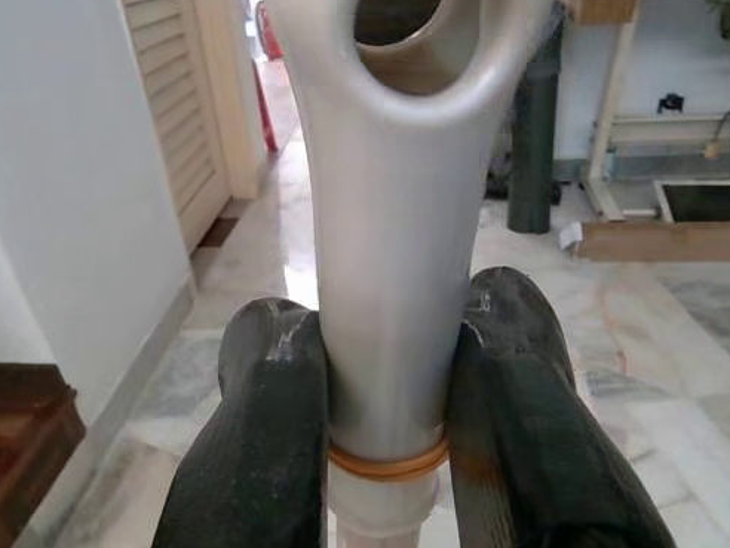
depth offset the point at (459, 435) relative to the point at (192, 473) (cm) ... 2.4
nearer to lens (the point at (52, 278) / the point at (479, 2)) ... point at (479, 2)
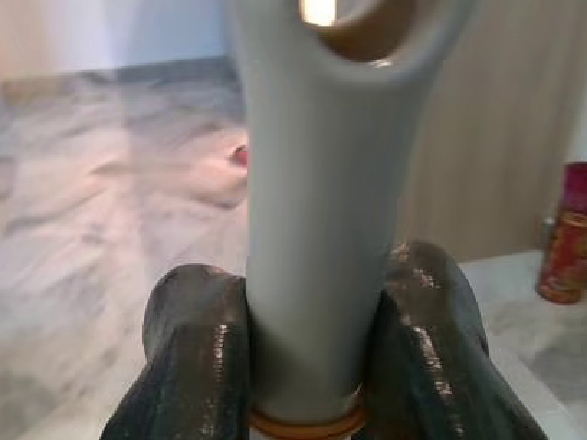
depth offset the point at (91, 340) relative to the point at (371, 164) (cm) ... 112.8
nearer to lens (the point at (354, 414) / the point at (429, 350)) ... point at (429, 350)
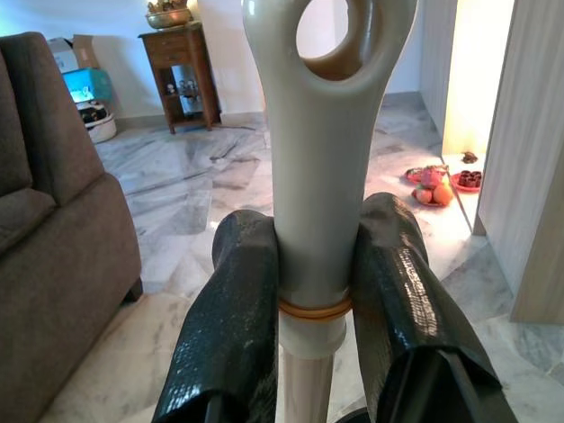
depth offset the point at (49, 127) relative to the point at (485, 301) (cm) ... -14.3
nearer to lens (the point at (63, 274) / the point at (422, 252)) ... point at (422, 252)
